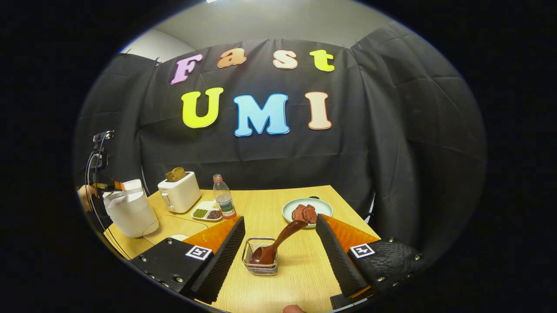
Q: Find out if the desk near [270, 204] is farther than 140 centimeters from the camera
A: no
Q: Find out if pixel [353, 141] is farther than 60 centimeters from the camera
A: yes
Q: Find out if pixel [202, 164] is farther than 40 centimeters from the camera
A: yes
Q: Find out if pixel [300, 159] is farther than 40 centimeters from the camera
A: yes
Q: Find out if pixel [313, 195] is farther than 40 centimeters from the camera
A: yes
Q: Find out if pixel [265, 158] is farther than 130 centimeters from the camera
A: no
